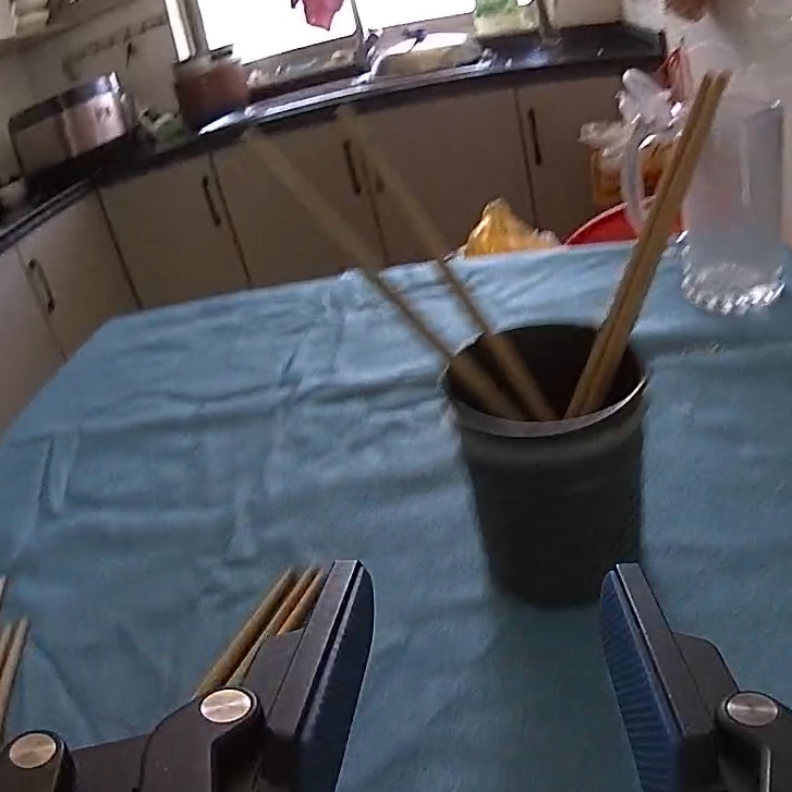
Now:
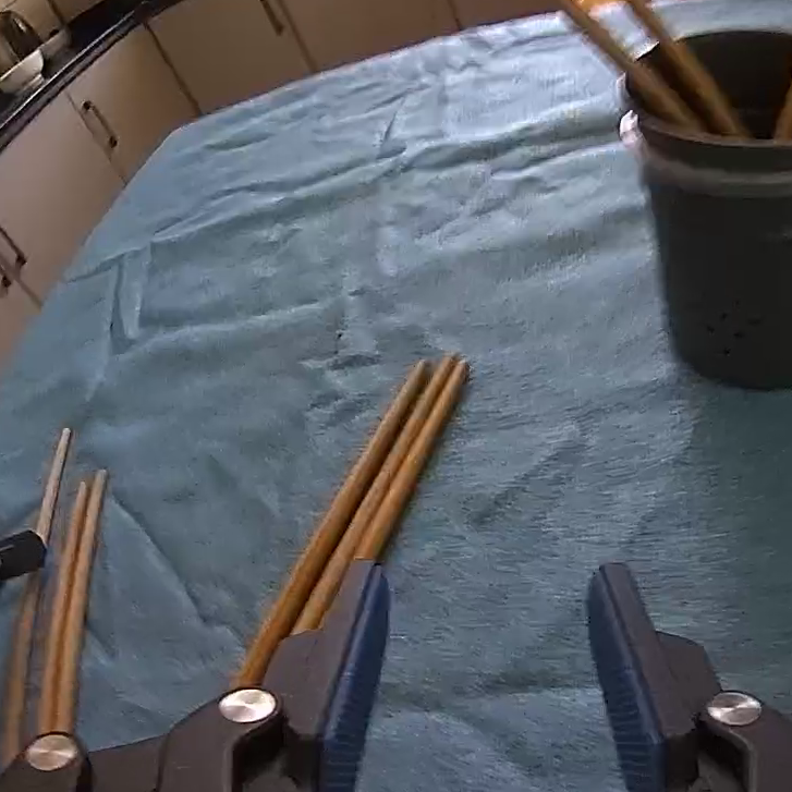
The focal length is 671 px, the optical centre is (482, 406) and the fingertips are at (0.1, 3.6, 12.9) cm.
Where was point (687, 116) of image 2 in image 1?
[498, 396]
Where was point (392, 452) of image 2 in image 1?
[261, 636]
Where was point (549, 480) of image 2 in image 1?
[379, 669]
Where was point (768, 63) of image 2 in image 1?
[568, 350]
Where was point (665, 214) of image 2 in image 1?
[478, 472]
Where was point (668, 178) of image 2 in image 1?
[468, 451]
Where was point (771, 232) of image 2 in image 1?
[557, 489]
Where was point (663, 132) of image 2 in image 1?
[472, 413]
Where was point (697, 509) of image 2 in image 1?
[489, 698]
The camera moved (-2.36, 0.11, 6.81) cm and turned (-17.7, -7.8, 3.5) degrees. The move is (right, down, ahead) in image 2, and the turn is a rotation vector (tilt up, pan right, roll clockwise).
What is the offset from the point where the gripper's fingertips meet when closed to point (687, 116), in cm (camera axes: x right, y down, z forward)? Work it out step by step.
In image 1: (498, 396)
Lens distortion: too large to triangulate
Estimated depth ≈ 18.6 cm
Right of the camera ≈ 6.3 cm
Down from the camera ≈ -8.9 cm
Offset = (right, down, depth) − fingertips = (6.3, -8.9, 18.6) − (0.1, 3.6, 12.9) = (6.2, -12.5, 5.7) cm
Would closing now pinch that exact spot? no
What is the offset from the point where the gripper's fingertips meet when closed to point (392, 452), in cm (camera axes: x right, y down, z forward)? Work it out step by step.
In image 1: (261, 636)
Lens distortion: too large to triangulate
Estimated depth ≈ 24.5 cm
Right of the camera = (x − centre x) × depth / focal length = (392 − 482) × 24.5 / 671 = -3.3 cm
Down from the camera = (y − centre y) × depth / focal length = (452 − 406) × 24.5 / 671 = 1.7 cm
Offset = (right, down, depth) − fingertips = (-3.3, 1.7, 24.5) − (0.1, 3.6, 12.9) = (-3.4, -1.9, 11.6) cm
Would closing now pinch that exact spot? no
